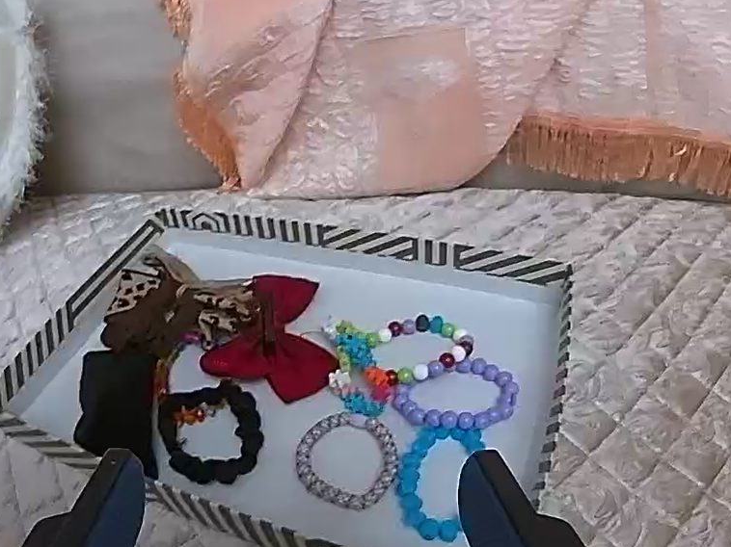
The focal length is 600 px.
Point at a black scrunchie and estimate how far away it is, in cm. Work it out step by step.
Position in the image: (209, 398)
Edges: (165, 447), (261, 423)
Apparent size = sqrt((261 - 165)**2 + (447 - 423)**2) = 99 px
Physical size ~ 5.9 cm
Distance from the camera = focal length * physical size / apparent size = 600 * 5.9 / 99 = 35.8 cm
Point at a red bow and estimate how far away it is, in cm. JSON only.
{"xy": [289, 363], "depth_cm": 36.4}
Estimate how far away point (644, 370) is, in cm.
32.8
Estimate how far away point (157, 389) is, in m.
0.363
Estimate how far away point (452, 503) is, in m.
0.285
